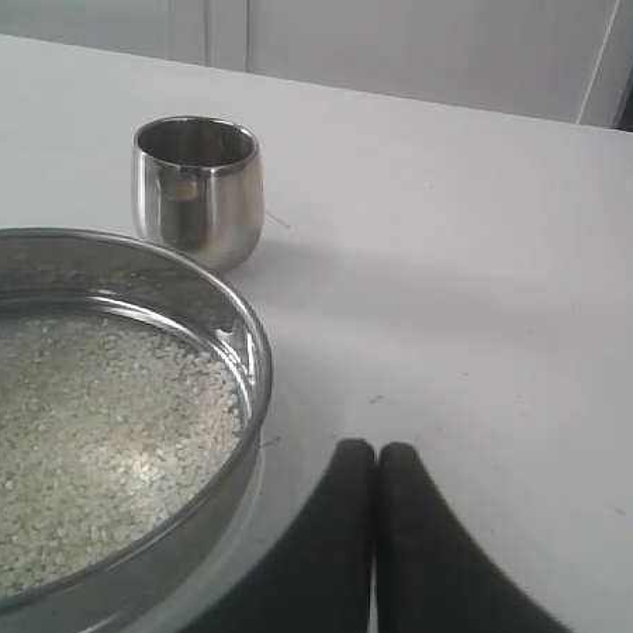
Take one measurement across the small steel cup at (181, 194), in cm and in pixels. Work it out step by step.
True size ≈ 7.2 cm
Opposite edges: (132, 194), (262, 194)
Size in the image = 262 − 132 = 130 px
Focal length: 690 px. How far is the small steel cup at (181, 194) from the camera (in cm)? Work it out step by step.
Depth = focal length × true size ÷ size in the image = 690 × 7.2 ÷ 130 = 38.2 cm
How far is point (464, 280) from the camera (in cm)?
46.2
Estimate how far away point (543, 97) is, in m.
1.094
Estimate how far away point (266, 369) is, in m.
0.295
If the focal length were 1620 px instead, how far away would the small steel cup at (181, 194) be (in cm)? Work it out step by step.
Depth = focal length × true size ÷ size in the image = 1620 × 7.2 ÷ 130 = 89.7 cm
